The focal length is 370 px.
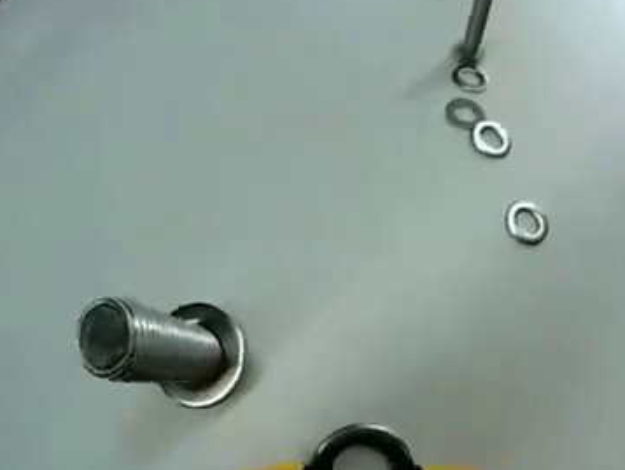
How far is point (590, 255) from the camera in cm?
12.7

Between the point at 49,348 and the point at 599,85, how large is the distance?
331 mm

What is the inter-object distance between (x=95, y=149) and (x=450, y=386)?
0.209 metres

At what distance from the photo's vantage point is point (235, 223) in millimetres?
149

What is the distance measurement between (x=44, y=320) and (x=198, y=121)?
0.123 meters

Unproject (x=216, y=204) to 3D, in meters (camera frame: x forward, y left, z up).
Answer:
(0.154, 0.041, 0.014)

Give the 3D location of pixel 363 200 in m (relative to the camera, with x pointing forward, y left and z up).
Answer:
(0.146, -0.020, 0.014)

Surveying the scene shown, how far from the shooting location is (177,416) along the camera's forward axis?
123 mm

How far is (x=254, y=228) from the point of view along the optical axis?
0.483 ft

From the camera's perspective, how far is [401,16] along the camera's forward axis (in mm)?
189

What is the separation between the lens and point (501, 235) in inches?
5.30

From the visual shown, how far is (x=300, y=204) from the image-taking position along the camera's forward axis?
14.9 centimetres

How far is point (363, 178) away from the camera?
0.492ft

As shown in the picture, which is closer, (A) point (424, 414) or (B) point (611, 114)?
(A) point (424, 414)

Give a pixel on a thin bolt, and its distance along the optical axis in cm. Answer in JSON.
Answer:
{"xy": [478, 16], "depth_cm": 14.2}

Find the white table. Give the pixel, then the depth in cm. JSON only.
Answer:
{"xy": [298, 139], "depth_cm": 16.1}

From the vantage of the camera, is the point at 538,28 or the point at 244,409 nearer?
the point at 244,409

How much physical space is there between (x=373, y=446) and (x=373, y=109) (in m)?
0.140

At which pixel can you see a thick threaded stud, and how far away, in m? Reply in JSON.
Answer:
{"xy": [144, 342], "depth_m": 0.077}
